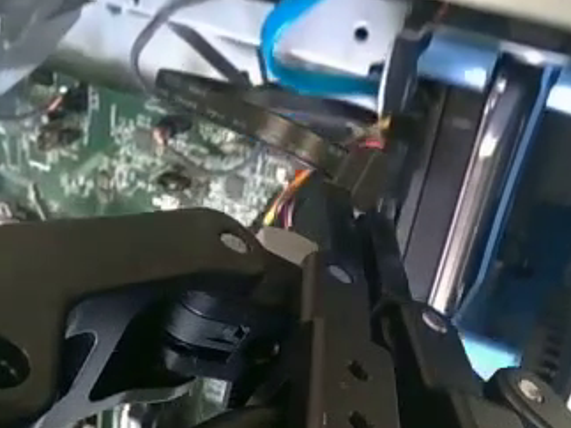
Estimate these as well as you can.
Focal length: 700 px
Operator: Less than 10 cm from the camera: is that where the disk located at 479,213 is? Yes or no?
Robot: no
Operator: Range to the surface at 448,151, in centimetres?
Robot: ~17.4 cm
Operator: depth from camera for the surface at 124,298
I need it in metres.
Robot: ~0.093 m
